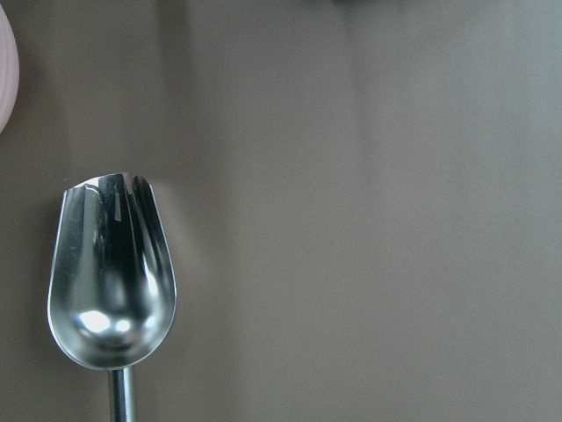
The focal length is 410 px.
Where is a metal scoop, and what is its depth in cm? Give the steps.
Location: (111, 290)
Endpoints: (102, 369), (128, 173)
Size in pixels = sqrt((128 - 102)**2 + (369 - 173)**2) = 198 px
Real size ~ 14.8 cm
Depth = focal length * real size / size in pixels = 410 * 14.8 / 198 = 30.6 cm
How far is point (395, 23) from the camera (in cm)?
32.0
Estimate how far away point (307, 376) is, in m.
0.338
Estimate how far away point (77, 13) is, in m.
0.325
